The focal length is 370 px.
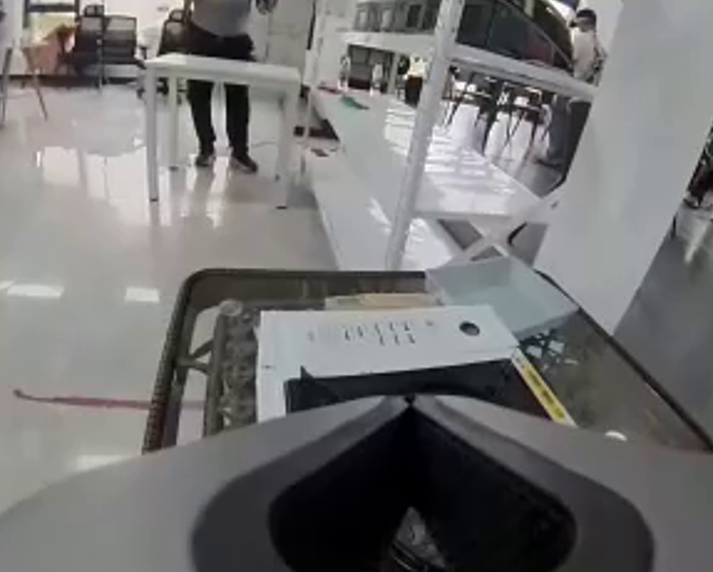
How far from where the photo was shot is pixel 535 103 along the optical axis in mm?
4011

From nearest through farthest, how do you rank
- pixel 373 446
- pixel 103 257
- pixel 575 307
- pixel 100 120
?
pixel 373 446 < pixel 575 307 < pixel 103 257 < pixel 100 120

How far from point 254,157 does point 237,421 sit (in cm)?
272.9

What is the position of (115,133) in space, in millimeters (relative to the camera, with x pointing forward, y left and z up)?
(2780, 2096, 1206)

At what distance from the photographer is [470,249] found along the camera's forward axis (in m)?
1.04

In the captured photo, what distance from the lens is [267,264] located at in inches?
67.52

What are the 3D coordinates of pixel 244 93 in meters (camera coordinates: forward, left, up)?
(2.279, 0.787, 1.266)

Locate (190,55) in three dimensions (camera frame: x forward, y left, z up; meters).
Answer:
(1.977, 1.082, 1.375)

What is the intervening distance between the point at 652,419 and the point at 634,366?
97 millimetres

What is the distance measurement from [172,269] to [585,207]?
1565 millimetres

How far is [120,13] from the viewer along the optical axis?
3837 millimetres

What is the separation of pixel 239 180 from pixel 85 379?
1.68 meters

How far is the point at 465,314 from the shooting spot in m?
0.41

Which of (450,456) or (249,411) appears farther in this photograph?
(249,411)

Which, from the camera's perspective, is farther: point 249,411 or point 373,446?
point 249,411

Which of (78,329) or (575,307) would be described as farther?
(78,329)

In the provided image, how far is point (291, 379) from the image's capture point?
0.31 metres

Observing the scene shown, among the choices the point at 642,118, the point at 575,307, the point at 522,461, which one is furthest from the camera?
the point at 642,118

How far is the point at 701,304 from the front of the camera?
185.4cm

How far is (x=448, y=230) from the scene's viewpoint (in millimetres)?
1853

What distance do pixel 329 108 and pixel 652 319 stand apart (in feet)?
6.90

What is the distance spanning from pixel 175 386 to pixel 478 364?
0.30m

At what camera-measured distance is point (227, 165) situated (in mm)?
2579
